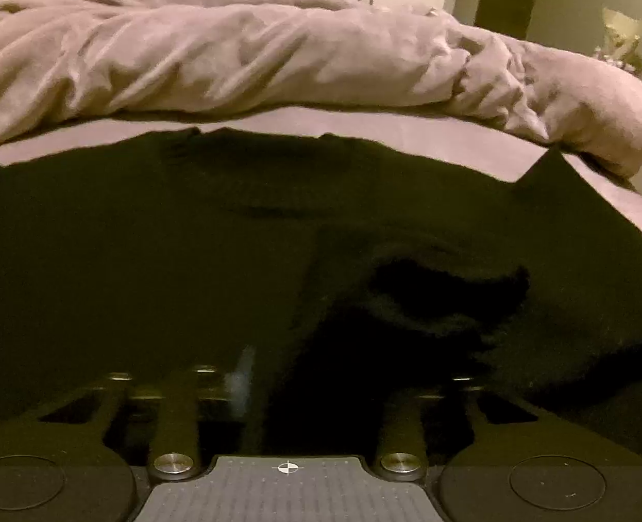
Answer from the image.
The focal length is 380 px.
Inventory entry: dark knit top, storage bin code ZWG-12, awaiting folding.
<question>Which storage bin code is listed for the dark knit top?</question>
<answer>The listed storage bin code is ZWG-12.</answer>
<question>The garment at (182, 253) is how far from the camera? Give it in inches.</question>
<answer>About 8.1in.</answer>
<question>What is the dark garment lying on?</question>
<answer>A pale pinkish sheet</answer>
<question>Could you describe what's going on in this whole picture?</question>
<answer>A dark garment is spread out on pale pinkish bedding, with a bunched-up, soft-looking cover behind it. Part of a gripper with metal screws and a grey ridged plate shows along the bottom edge. The lighting is dim, so the dark fabric shows little detail.</answer>
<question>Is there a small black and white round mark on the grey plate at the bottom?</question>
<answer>Yes, there is a small black and white round mark near the plate's top edge.</answer>
